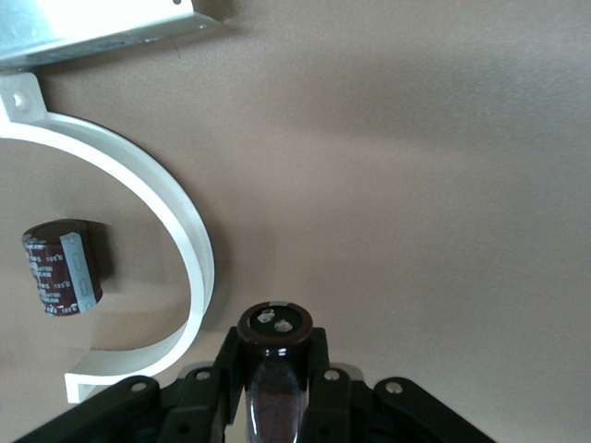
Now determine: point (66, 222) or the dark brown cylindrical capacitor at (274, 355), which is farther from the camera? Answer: point (66, 222)
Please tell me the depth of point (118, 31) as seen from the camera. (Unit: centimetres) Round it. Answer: 13 centimetres
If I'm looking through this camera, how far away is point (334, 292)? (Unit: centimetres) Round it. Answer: 21 centimetres
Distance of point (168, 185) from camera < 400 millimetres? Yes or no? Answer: yes
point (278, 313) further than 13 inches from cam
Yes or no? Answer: no
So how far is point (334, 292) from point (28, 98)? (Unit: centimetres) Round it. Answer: 18 centimetres
